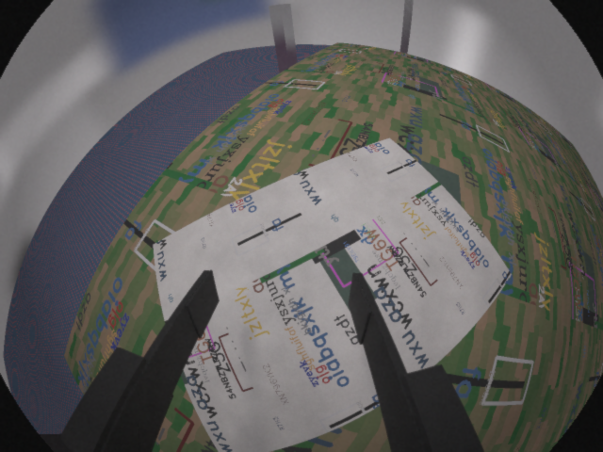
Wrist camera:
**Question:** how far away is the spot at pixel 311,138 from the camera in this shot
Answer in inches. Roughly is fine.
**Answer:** Roughly 9 in from the viewpoint.

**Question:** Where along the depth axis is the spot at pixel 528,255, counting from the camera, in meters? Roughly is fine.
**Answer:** 0.13 m or so.

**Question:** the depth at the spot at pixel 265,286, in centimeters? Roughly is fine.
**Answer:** I'd estimate 15 cm.

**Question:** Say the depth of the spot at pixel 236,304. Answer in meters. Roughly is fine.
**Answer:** About 0.14 m from the camera.

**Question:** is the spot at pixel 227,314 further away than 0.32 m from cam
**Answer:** No.

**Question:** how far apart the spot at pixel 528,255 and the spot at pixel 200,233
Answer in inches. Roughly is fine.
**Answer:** Roughly 14 in.

